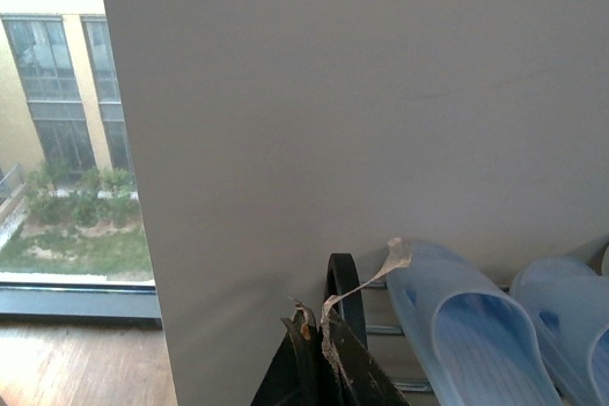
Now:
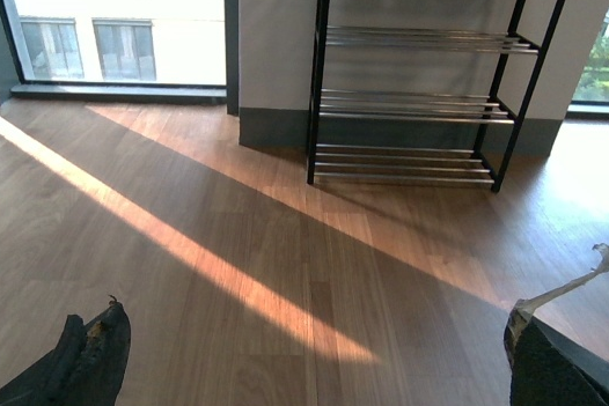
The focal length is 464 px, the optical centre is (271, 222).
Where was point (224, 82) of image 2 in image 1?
hidden
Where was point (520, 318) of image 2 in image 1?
on the gripper
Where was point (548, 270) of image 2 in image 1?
hidden
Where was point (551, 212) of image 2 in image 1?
hidden
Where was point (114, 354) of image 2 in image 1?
on the gripper
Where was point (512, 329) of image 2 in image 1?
on the gripper
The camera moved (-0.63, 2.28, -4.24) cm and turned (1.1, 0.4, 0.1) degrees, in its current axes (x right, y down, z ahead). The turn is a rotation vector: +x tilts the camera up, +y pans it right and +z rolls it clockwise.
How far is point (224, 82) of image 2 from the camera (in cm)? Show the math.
Match in image 1: hidden, so can't triangulate
Depth by eye: about 166.2 cm
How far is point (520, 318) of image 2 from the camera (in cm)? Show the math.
Match in image 1: it moves with the camera, so can't triangulate
Depth by eye: about 9.5 cm
